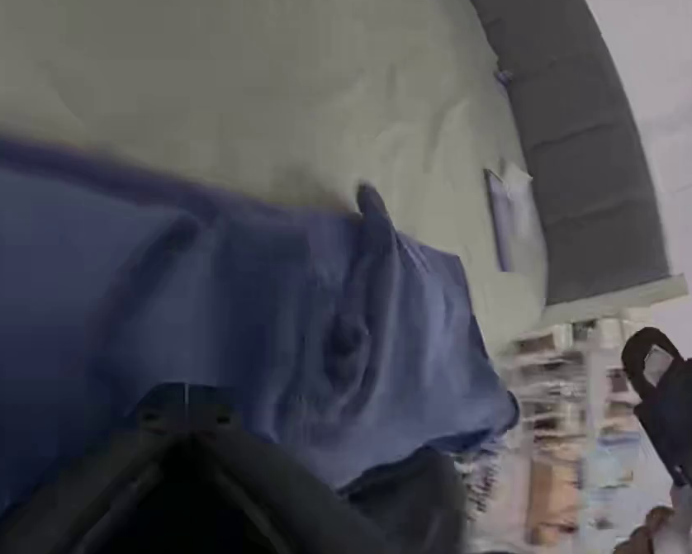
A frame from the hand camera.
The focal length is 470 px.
distance camera the point at [263, 0]
Measure in centimetres.
about 24.7 centimetres
closer to camera: the point at [357, 168] or the point at [580, 24]?
the point at [357, 168]
Compute the norm of the vector from the point at [589, 43] to the point at [357, 168]. Measure in centimetres.
about 90.0 centimetres
The point at [337, 59] vs the point at [589, 43]: is the first one nearer the camera? Answer yes or no.
yes
